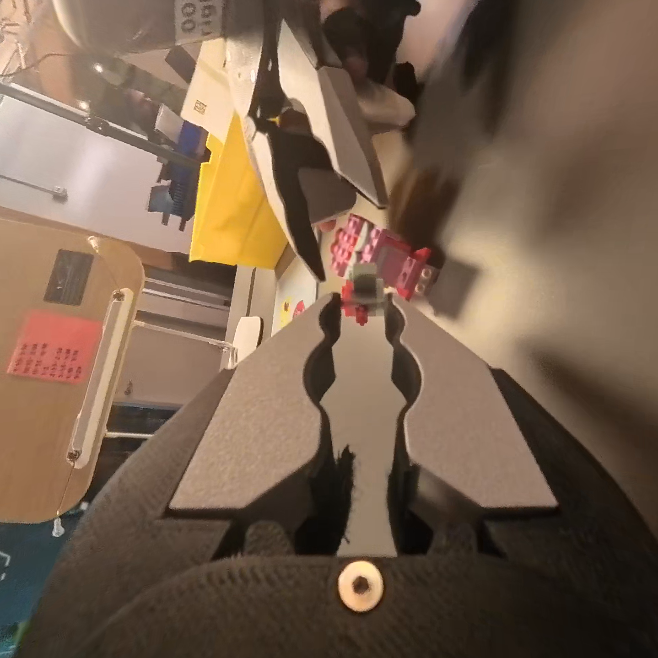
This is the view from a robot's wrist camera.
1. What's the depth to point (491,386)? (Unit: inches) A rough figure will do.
about 3 in
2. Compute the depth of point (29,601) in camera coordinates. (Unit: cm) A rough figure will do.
about 384 cm
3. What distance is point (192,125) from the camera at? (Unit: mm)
about 2170 mm
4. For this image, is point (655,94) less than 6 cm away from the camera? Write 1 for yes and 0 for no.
0
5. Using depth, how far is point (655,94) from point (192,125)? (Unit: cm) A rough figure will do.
about 246 cm
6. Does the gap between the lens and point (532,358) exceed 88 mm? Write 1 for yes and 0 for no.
1
